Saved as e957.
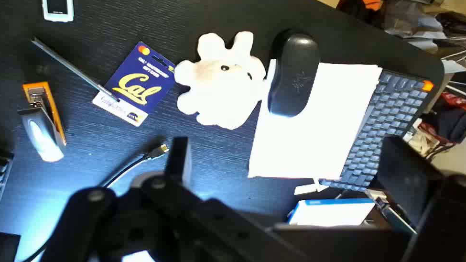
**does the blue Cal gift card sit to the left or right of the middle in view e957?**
left

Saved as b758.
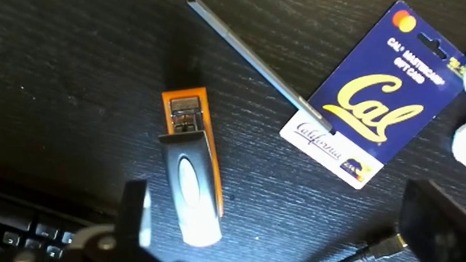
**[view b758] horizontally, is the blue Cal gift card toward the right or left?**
right

